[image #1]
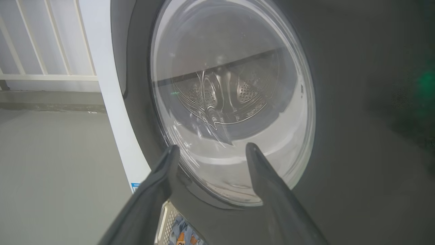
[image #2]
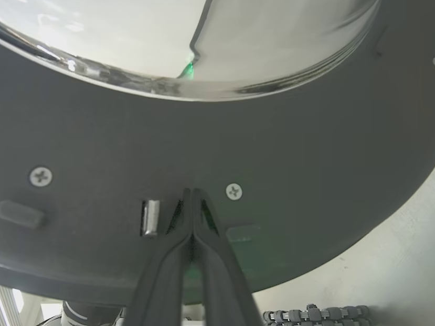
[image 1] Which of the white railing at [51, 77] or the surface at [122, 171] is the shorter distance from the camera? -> The surface at [122, 171].
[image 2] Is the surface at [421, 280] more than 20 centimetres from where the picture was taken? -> Yep.
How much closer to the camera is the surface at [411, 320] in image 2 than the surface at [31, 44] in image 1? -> 51.9 centimetres.
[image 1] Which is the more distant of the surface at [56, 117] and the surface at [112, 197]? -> The surface at [56, 117].
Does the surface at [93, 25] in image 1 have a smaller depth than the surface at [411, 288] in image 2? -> Yep.
